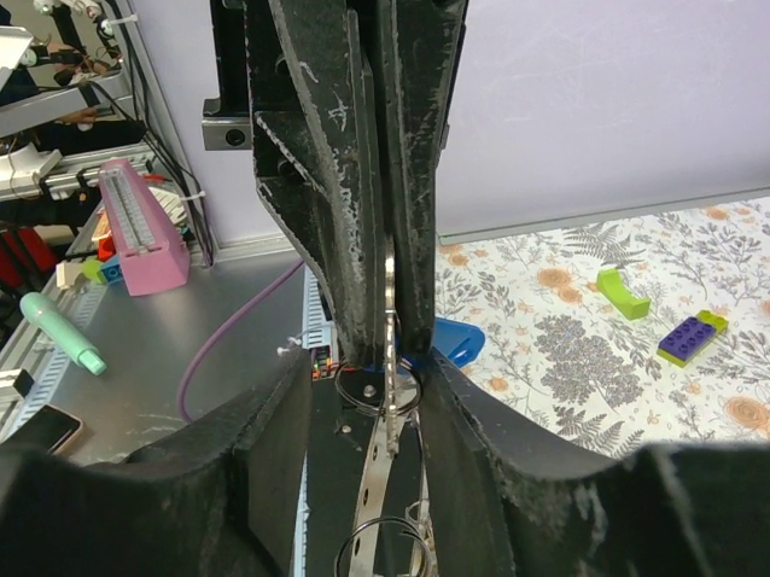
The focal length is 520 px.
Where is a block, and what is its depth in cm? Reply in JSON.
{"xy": [633, 306], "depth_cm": 65.1}
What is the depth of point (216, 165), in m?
0.830
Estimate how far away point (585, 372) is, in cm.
59.7
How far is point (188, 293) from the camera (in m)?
0.823
